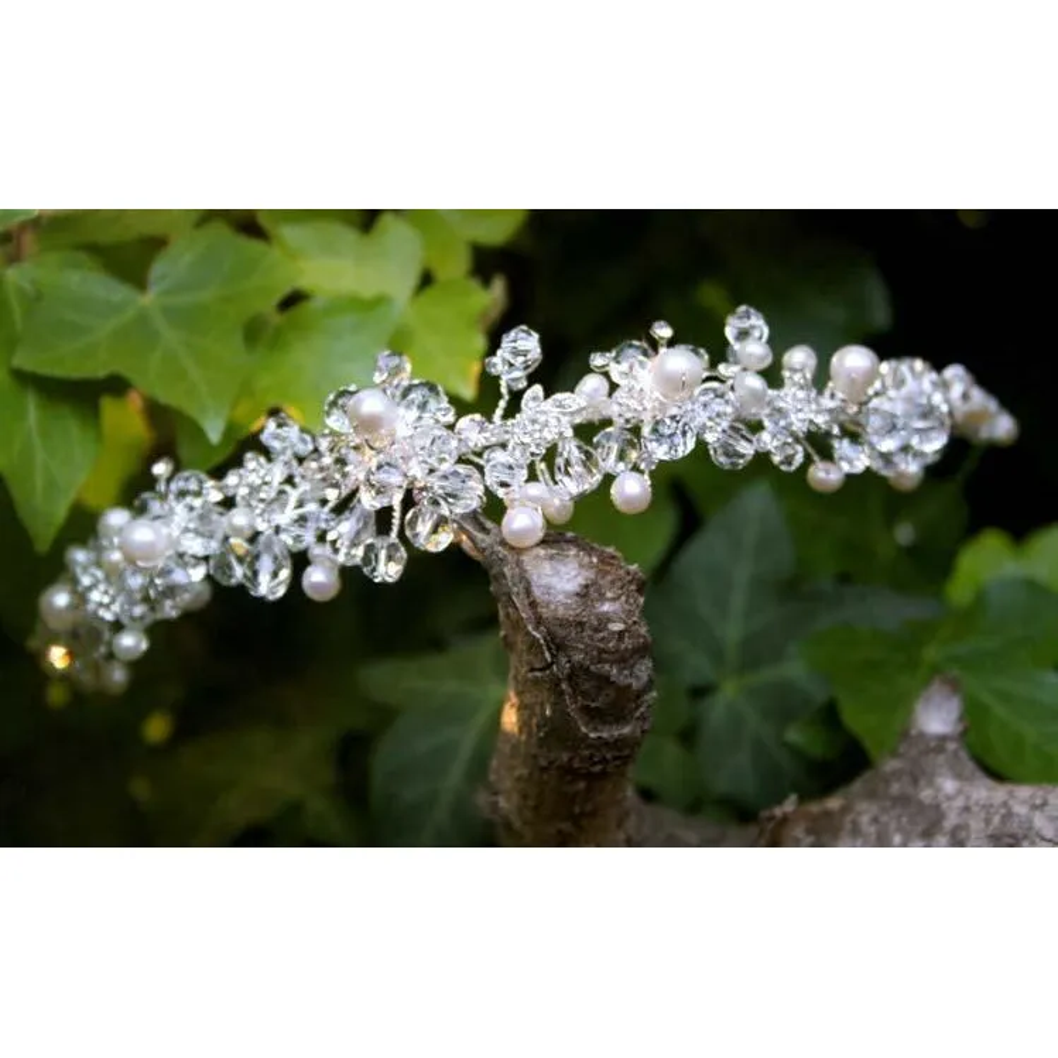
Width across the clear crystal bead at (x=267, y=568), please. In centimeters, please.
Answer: 0.8 cm
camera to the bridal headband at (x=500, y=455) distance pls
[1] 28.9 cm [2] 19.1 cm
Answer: [1]
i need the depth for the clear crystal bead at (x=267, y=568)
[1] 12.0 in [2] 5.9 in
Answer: [1]
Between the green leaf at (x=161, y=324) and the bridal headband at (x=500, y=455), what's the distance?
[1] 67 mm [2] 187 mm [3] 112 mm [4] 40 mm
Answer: [1]
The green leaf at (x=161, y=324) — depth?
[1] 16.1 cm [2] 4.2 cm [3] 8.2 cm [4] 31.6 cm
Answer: [4]
